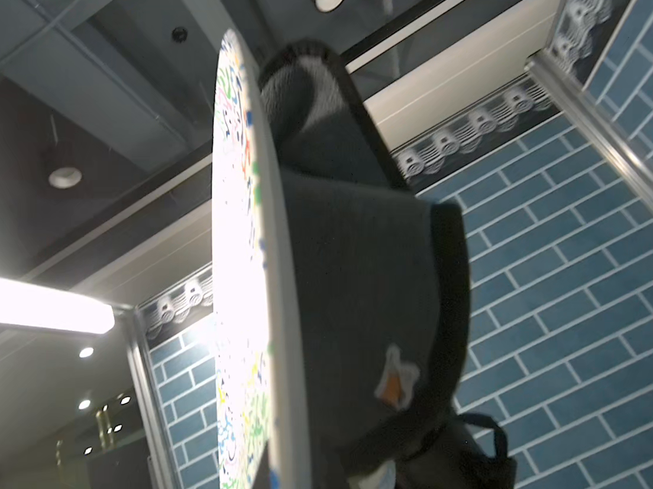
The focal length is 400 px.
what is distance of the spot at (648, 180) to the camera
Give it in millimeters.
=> About 706 mm.
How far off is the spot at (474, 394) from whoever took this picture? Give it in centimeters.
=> That's 70.1 cm.
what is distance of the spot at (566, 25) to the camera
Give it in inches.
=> That's 26.7 in.
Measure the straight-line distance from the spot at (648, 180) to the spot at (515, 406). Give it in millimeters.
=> Close to 411 mm.
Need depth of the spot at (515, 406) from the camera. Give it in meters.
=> It's 0.688 m away.
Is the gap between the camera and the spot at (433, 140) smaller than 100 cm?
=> yes
